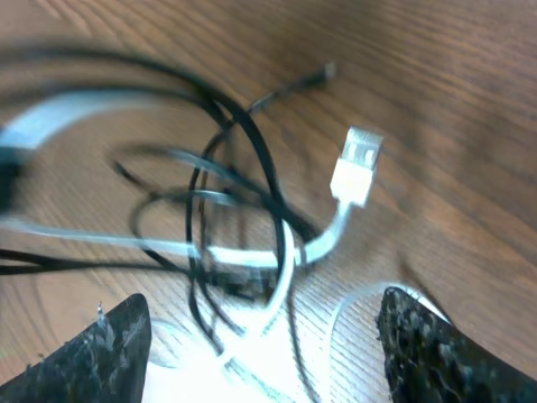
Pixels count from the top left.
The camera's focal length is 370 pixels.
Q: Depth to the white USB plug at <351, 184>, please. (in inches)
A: Estimated at 9.6 in.
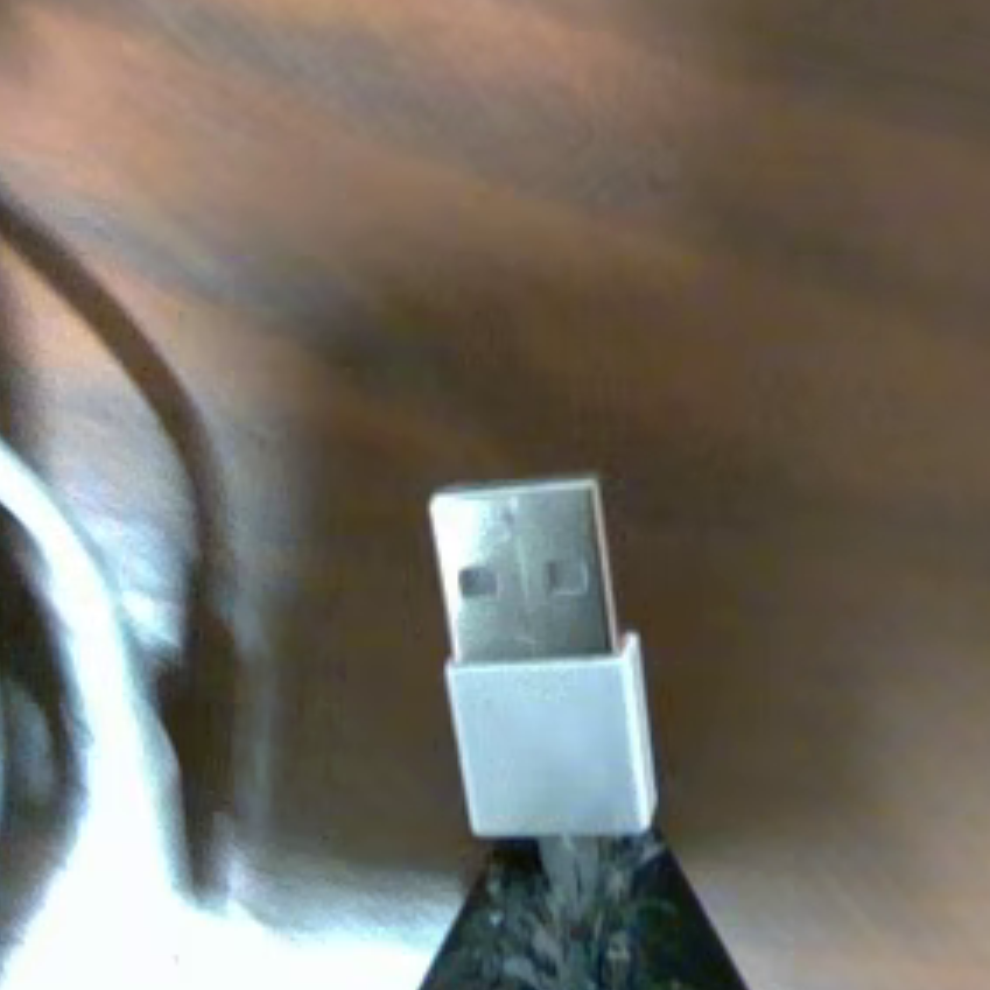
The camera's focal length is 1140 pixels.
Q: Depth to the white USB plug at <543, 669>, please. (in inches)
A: Estimated at 3.3 in.
